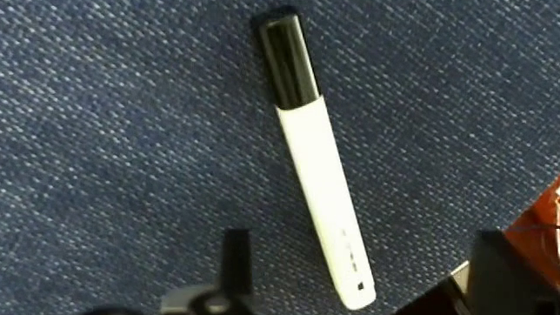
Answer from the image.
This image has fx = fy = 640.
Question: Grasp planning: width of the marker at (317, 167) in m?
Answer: 0.019m

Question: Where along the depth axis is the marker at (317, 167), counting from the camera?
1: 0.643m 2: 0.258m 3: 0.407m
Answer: 2

